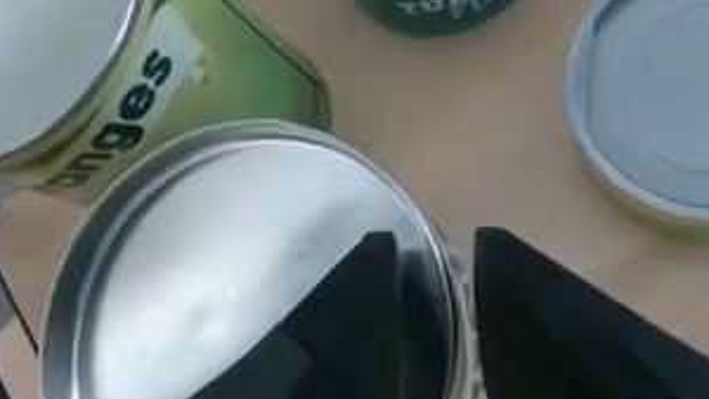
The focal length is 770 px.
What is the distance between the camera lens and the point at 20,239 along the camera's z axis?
0.255m

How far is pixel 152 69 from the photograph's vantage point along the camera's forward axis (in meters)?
0.145

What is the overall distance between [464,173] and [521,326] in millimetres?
136

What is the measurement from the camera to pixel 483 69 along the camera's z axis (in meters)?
0.221

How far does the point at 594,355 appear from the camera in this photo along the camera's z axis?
0.227 ft

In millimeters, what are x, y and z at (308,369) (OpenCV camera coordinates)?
(-4, 14, 67)

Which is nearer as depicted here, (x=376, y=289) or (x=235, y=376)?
(x=235, y=376)

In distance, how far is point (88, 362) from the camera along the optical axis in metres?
0.140

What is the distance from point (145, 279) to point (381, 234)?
5.5cm

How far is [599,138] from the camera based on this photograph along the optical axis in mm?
176

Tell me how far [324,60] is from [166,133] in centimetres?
9.0

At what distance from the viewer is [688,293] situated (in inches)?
7.58

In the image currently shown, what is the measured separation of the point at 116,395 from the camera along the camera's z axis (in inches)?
5.41

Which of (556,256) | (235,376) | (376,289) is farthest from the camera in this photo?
(556,256)

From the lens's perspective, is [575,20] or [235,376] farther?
[575,20]

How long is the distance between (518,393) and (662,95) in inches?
4.39

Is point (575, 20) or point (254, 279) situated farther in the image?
point (575, 20)

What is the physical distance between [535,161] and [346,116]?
0.191ft

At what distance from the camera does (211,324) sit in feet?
0.439

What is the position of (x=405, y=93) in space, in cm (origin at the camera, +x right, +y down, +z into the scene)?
(1.5, -3.2, 22.7)

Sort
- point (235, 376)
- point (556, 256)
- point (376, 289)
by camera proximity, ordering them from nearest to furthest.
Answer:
1. point (235, 376)
2. point (376, 289)
3. point (556, 256)

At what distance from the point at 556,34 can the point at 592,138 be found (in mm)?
52

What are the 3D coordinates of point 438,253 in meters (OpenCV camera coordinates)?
(0.013, 0.008, 0.117)
